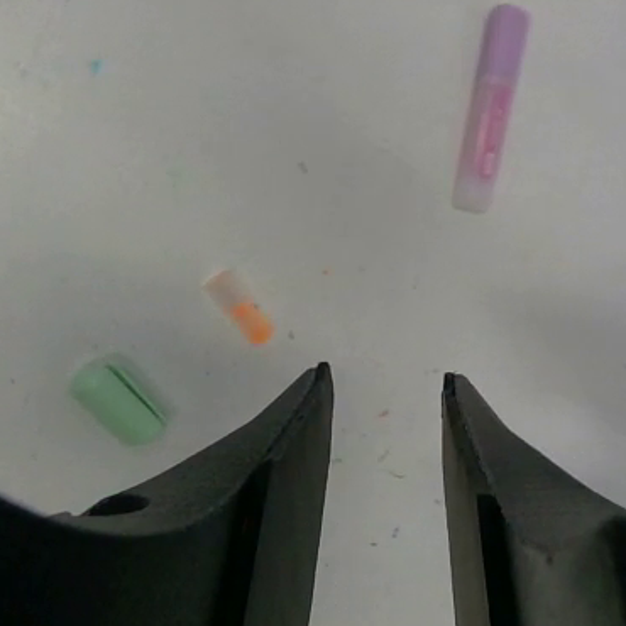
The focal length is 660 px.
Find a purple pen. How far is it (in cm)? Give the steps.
Location: (508, 22)
Opposite edges: (469, 211), (511, 5)
Apparent span = sqrt((511 - 469)**2 + (211 - 5)**2) = 210 px
Actual span ~ 11.9 cm
Depth = focal length * actual span / apparent span = 660 * 11.9 / 210 = 37.4 cm
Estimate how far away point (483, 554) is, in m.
0.070
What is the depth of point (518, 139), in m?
0.414
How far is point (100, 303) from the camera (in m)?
0.297
